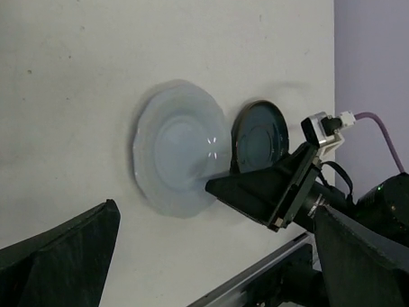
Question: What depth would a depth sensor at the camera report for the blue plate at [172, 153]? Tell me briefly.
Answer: 16.0 inches, roughly.

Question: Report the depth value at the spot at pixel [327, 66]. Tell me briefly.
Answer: It's 27.4 inches away.

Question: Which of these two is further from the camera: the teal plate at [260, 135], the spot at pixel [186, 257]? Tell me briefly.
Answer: The teal plate at [260, 135], it's more distant.

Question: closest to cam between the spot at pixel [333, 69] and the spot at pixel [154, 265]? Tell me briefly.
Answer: The spot at pixel [154, 265].

